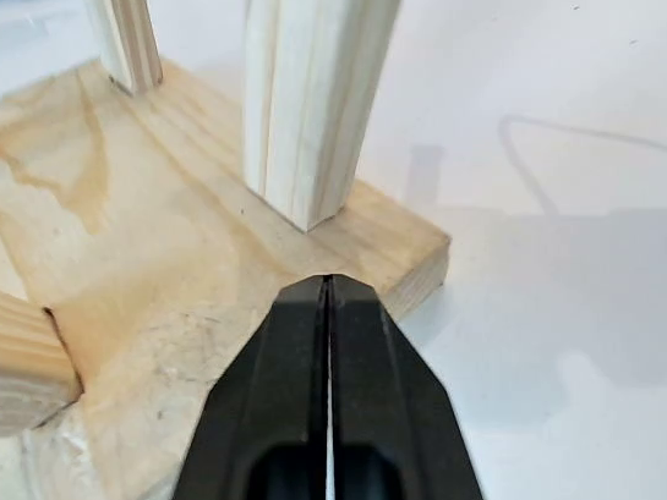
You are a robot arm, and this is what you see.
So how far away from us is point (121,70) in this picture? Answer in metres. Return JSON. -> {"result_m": 0.190}
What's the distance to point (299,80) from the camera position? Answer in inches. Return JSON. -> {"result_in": 3.9}
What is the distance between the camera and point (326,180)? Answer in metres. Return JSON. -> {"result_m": 0.116}
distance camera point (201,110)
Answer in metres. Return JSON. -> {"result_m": 0.177}
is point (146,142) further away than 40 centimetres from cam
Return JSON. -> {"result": false}
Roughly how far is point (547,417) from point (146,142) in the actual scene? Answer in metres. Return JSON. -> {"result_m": 0.184}
